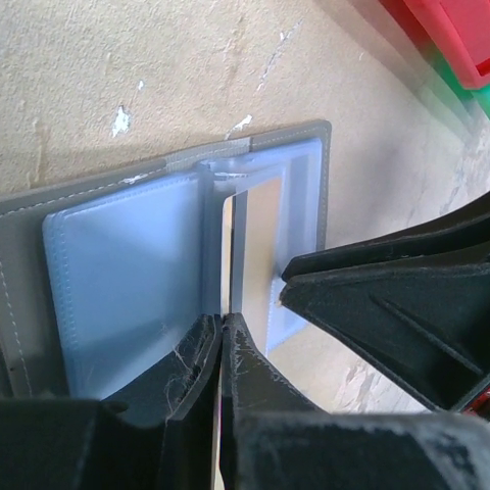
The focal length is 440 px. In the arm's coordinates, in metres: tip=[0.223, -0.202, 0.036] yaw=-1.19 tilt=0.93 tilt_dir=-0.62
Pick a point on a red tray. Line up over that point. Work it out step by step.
Red tray: pixel (489, 35)
Going straight down, the gripper lands at: (182, 303)
Offset right in the picture ≈ 0.173 m
Offset up in the picture ≈ 0.098 m
Picture right, in the arm's axes = (cos(yaw), sin(yaw)) = (cos(-1.19), sin(-1.19)) = (0.372, -0.928)
Picture up, in the arm's axes = (-sin(yaw), cos(yaw)) = (0.928, 0.372)
Move = offset right * picture right + offset up * picture up = 0.173 * (0.372, -0.928) + 0.098 * (0.928, 0.372) = (0.155, -0.124) m
Goal = tip + move = (0.223, -0.202) + (0.155, -0.124) = (0.378, -0.326) m
Distance to move = sqrt(0.155^2 + (-0.124)^2) = 0.198 m
Lined up already (within 0.02 m)? 0.198 >= 0.02, so no
